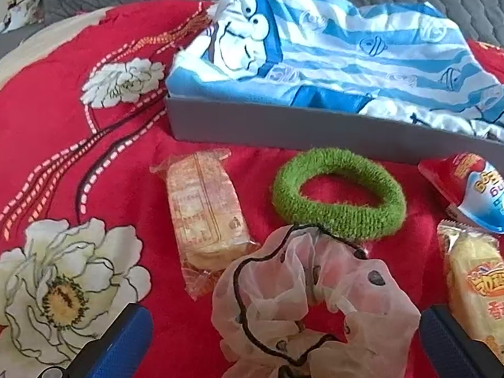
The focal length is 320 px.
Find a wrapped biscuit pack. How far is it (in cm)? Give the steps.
Pixel: (205, 215)
Edge pixels: (173, 231), (242, 214)
Span in pixels = √((242 − 173)² + (231 − 214)²) = 71 px
Physical span ≈ 3.8 cm
Distance from the camera = focal length × physical span ÷ span in pixels = 320 × 3.8 ÷ 71 = 17.1 cm
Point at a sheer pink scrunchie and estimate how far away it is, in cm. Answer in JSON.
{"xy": [314, 340], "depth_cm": 12.2}
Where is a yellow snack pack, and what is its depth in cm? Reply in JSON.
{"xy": [488, 299], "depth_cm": 13.7}
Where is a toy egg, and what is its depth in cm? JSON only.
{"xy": [479, 193], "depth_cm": 18.1}
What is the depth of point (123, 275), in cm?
16.5
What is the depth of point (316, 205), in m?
0.185
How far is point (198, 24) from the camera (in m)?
0.379
